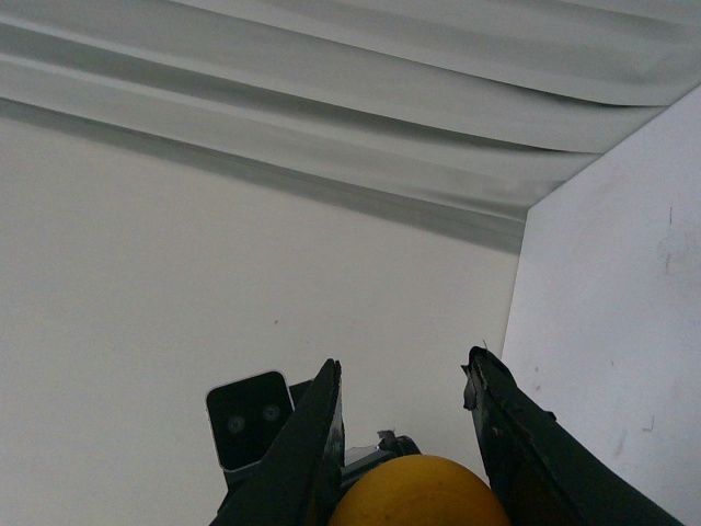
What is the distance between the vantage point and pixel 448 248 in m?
0.832

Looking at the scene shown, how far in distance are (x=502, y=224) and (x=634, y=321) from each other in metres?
0.402

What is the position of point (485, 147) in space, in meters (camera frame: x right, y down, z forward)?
(0.193, -0.174, 0.624)

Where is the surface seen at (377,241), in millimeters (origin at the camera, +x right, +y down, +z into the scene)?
(49, -51, 830)

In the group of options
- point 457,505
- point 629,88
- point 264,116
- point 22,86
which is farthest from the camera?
point 22,86

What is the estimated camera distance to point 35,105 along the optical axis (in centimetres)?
75.9

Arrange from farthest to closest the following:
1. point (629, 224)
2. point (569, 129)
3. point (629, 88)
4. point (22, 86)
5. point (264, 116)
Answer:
1. point (22, 86)
2. point (264, 116)
3. point (569, 129)
4. point (629, 224)
5. point (629, 88)

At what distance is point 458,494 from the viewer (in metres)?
0.073

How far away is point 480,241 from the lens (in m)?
0.836

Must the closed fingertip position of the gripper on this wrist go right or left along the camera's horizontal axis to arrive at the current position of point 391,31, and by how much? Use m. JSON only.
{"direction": "right", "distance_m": 0.032}

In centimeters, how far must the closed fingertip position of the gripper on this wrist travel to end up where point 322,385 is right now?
2.0

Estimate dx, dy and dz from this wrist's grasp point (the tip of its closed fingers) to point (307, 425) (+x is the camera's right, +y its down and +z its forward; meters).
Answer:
(-0.015, 0.005, -0.025)

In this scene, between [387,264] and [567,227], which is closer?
[567,227]

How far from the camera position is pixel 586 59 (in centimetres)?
42.8

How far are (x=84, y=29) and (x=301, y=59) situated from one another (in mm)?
267

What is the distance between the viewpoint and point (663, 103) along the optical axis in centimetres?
47.8

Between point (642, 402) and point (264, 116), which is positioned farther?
point (264, 116)

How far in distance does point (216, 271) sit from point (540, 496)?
0.800m

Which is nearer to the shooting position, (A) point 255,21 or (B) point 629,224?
(A) point 255,21

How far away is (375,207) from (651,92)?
1.544 ft

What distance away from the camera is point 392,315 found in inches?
32.01

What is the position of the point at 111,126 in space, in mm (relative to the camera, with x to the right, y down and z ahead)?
(-466, -275, 839)

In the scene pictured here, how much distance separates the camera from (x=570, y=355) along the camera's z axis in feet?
1.894

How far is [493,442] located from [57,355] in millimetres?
912

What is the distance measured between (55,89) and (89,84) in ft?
0.274

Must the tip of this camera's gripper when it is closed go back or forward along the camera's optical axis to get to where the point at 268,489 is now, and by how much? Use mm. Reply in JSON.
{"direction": "back", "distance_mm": 37}

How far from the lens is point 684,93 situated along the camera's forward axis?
459 mm
